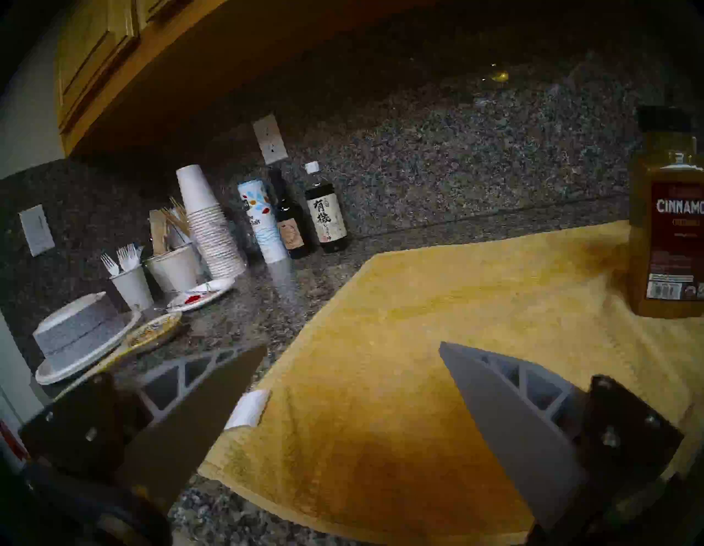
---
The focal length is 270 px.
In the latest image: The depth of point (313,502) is one hundred thirty-three millimetres.
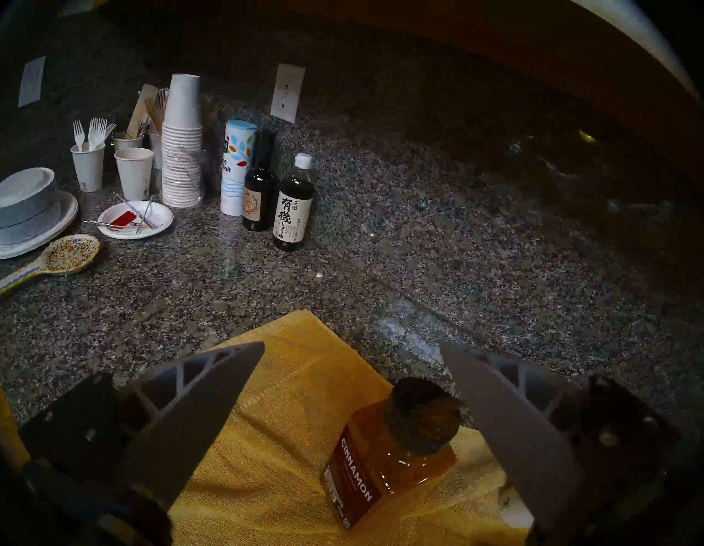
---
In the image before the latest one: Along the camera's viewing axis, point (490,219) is five hundred forty millimetres out.
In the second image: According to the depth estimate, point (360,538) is two hundred twenty-seven millimetres from the camera.
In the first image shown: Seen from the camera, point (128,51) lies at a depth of three hundred fifty-four millimetres.
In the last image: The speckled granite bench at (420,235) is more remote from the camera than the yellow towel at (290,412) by one hundred ninety-nine millimetres.
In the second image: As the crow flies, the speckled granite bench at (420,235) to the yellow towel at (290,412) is three hundred seventy-eight millimetres.
